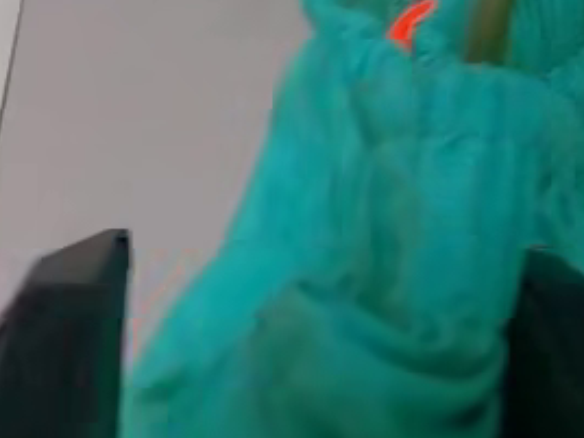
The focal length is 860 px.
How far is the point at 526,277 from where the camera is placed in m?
0.08

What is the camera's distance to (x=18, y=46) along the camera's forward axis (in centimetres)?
36.9

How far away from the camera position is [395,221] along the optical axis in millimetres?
78

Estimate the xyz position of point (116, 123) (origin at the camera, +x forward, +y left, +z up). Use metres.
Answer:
(0.333, 0.069, 0.038)

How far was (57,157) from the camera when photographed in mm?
333

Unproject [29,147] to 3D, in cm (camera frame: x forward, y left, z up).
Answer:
(34.0, 10.6, 2.9)

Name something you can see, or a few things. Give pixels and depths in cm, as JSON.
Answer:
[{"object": "gathered cloth", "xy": [421, 236], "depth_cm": 7.6}]

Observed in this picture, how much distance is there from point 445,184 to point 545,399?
2.0cm

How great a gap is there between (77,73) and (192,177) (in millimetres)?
81

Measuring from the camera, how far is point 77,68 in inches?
13.90

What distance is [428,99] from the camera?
83mm

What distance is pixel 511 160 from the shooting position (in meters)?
0.08

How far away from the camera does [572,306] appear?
0.07 m
